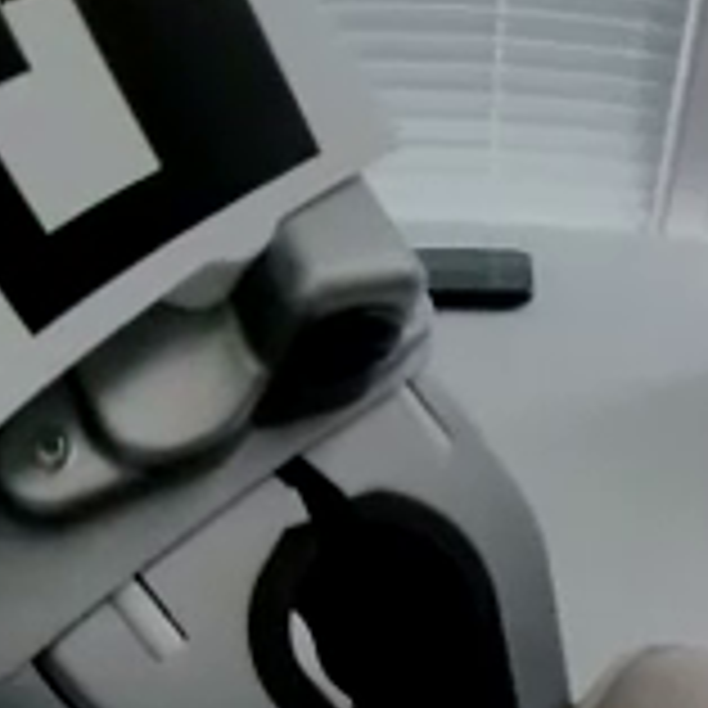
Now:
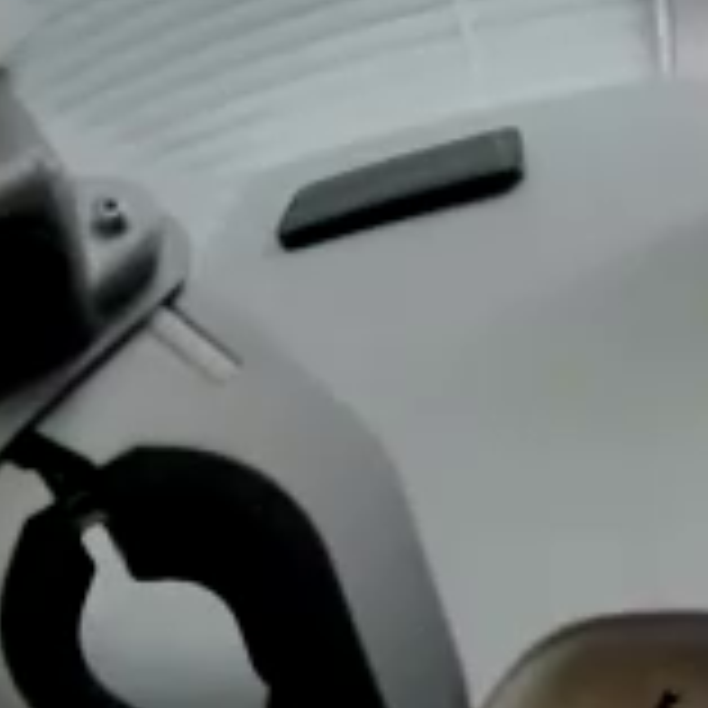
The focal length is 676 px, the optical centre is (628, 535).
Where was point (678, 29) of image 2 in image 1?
[674, 194]
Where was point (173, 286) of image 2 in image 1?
[416, 366]
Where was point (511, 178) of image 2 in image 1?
[520, 297]
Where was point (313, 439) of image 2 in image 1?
[478, 515]
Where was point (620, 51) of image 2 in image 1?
[620, 201]
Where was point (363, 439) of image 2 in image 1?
[506, 522]
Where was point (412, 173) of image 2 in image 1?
[430, 269]
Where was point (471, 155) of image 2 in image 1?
[488, 267]
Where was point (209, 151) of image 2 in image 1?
hidden
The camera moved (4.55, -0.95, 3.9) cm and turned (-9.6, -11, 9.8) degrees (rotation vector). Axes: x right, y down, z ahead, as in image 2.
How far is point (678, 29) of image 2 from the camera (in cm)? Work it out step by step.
Match in image 1: (674, 194)
Lens distortion: too large to triangulate
Depth by eye ≈ 46.7 cm
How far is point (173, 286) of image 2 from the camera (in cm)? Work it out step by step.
Match in image 1: (416, 366)
Lens distortion: too large to triangulate
Depth by eye ≈ 9.3 cm
